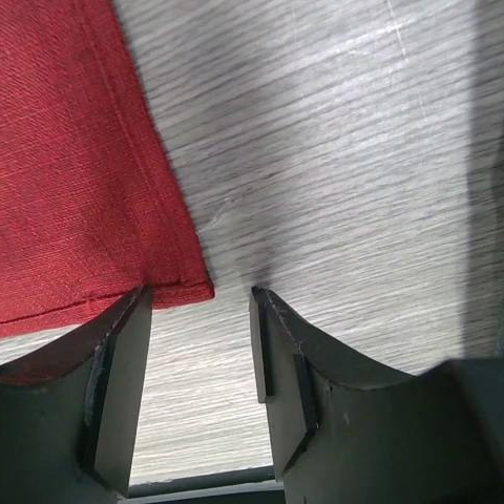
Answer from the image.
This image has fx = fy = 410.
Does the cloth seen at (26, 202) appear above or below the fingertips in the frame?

Above

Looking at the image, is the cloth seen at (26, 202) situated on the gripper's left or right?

Left!

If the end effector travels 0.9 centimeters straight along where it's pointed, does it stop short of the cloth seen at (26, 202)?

yes

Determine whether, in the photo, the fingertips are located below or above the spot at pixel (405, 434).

Above

